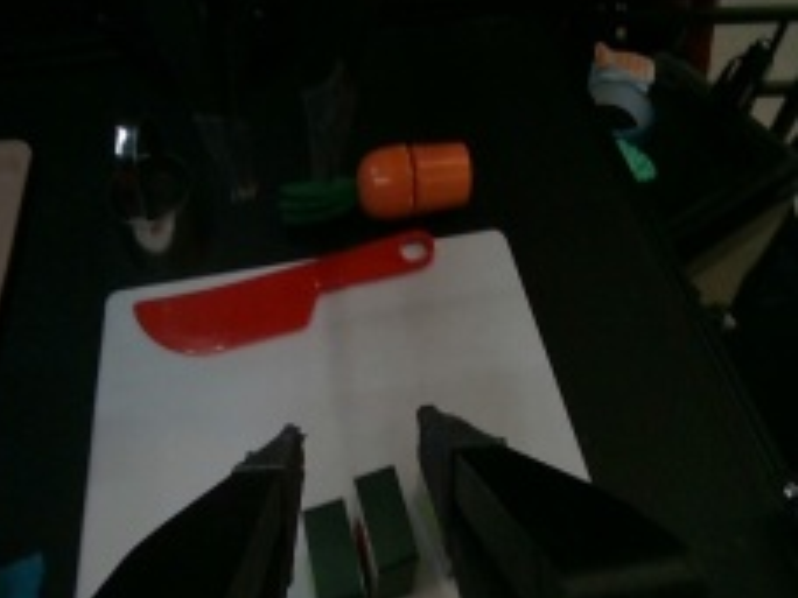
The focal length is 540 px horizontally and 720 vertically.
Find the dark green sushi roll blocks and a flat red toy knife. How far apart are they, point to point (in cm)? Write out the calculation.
Dark green sushi roll blocks: at (334, 557), depth ≈ 22.3 cm
Flat red toy knife: at (271, 299), depth ≈ 33.1 cm
Difference across the image ≈ 9.8 cm
Depth difference = 33.1 − 22.3 = 10.8 cm
Distance = √(difference across the image² + depth difference²) = √(9.8² + 10.8²) = 14.6 cm
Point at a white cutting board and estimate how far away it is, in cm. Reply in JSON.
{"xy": [204, 431], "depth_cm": 29.3}
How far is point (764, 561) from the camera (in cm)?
25.7
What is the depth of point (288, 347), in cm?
31.7
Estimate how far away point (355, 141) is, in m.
0.402
